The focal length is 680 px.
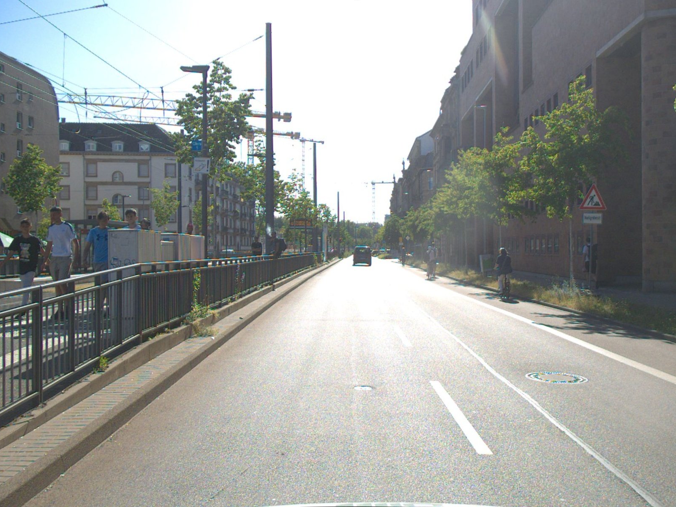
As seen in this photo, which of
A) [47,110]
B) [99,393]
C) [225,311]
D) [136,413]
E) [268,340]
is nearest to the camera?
[136,413]

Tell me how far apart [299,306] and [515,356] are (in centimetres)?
912

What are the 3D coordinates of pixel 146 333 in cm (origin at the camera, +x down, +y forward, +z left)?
(97, 873, 243)

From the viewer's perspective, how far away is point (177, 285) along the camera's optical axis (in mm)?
10430

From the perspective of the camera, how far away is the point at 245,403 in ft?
22.6

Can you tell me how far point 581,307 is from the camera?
18.1 metres

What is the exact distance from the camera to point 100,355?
7.08 metres

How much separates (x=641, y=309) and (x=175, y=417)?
44.3ft

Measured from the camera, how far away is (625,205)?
25322mm

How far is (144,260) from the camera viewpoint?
351 inches

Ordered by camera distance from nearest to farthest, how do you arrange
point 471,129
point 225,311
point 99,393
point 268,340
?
point 99,393, point 268,340, point 225,311, point 471,129

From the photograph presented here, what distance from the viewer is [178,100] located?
666 inches

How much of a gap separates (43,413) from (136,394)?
118cm

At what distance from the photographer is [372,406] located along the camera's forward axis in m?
6.79

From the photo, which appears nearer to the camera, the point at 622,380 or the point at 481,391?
the point at 481,391

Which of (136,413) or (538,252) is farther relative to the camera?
(538,252)

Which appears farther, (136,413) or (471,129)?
(471,129)

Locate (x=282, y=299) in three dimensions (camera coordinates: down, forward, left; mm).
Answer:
(1321, 20642, 1694)

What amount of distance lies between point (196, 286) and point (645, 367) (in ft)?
23.5

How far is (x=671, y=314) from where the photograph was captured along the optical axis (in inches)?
599

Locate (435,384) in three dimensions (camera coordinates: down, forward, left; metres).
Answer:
(1.47, 8.04, -1.15)

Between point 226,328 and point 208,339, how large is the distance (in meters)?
1.64

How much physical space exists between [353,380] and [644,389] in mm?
3449
